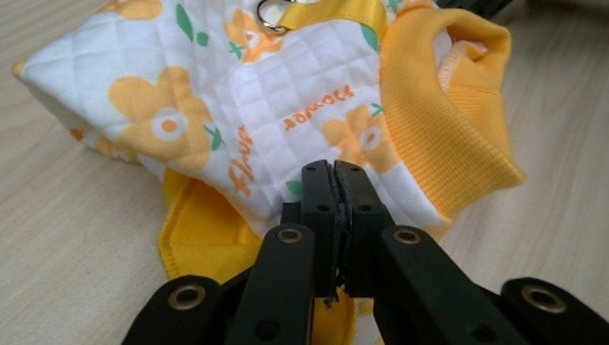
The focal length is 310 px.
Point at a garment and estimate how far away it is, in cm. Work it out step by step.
Location: (287, 92)
Opposite edges: (79, 141), (509, 141)
Span in the image = 509 - 79 = 430 px
Physical span ~ 15.6 cm
Depth = focal length * physical span / span in the image = 310 * 15.6 / 430 = 11.2 cm
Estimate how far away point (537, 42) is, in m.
0.20
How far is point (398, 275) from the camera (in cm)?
6.0
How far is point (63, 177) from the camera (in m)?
0.12
